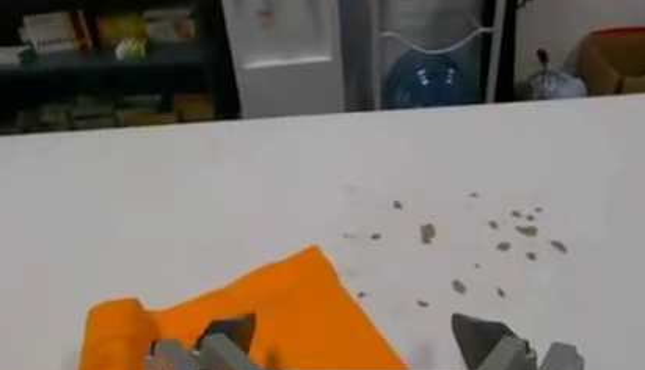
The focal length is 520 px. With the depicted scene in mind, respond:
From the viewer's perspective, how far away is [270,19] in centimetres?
136.2

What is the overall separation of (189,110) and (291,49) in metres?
0.546

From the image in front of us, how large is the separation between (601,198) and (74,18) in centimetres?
168.6

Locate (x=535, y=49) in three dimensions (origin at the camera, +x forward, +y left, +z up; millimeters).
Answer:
(1759, -731, 464)

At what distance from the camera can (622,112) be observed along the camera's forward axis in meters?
0.378

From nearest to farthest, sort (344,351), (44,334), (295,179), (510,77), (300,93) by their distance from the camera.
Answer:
(344,351), (44,334), (295,179), (300,93), (510,77)

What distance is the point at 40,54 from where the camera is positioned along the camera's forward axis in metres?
1.619

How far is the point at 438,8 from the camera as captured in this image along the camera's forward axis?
1.695 m

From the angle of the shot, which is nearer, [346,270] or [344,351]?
[344,351]

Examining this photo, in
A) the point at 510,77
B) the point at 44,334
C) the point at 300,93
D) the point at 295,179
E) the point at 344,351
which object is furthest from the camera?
the point at 510,77

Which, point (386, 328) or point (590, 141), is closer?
point (386, 328)

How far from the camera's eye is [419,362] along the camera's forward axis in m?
0.219

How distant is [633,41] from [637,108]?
5.126 ft

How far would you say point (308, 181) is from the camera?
33.9 cm

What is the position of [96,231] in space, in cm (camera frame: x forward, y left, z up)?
(31.5, 13.8, -2.8)

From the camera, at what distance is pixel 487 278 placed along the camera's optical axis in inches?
10.06

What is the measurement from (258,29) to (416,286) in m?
1.228

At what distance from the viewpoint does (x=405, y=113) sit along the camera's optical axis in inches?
15.86

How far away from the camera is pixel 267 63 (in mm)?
1416

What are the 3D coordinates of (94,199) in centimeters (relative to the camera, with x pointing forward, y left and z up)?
(34.3, 15.1, -1.0)

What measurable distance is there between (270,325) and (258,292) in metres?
0.022

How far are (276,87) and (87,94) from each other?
753mm

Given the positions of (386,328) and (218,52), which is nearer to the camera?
(386,328)
